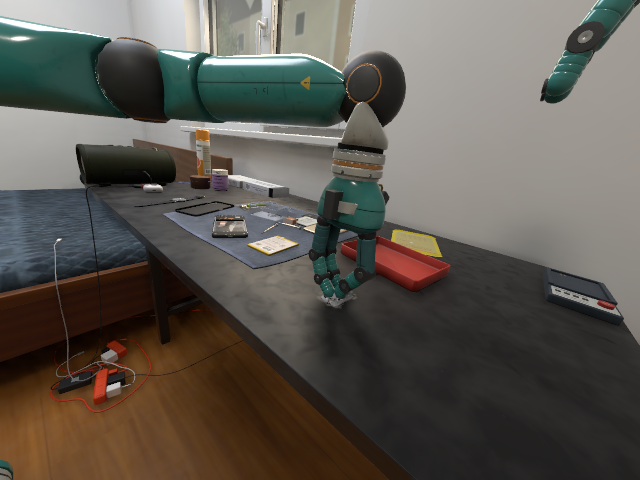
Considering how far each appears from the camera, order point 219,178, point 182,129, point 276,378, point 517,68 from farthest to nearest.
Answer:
point 182,129 → point 276,378 → point 219,178 → point 517,68

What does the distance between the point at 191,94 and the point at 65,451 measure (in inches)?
44.01

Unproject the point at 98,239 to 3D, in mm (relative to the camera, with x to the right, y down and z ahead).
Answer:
(-961, -2, 1045)

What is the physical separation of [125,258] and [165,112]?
95.5 centimetres

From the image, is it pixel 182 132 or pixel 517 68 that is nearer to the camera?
pixel 517 68

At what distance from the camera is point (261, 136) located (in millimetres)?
1053

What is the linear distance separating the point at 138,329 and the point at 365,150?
57.62 inches

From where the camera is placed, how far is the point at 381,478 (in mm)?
760

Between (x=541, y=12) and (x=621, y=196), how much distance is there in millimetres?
414

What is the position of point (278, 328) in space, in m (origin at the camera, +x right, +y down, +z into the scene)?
(-0.046, 0.099, 0.269)

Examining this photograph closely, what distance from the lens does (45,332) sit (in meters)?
0.862

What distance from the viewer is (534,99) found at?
1.752 ft

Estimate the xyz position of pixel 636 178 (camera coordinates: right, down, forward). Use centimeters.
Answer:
(61.2, -11.9, 46.6)

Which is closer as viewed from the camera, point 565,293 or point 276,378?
point 565,293

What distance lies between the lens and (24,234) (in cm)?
100.7

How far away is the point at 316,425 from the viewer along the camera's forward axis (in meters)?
0.884

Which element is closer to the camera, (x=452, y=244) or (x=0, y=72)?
(x=0, y=72)

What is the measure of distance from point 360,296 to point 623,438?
25.6 cm

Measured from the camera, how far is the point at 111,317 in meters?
1.005

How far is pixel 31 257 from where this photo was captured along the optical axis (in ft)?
2.790

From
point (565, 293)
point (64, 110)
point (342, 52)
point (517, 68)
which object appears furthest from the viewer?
point (342, 52)

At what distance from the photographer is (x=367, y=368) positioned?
0.232 metres

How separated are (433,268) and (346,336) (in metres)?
0.279
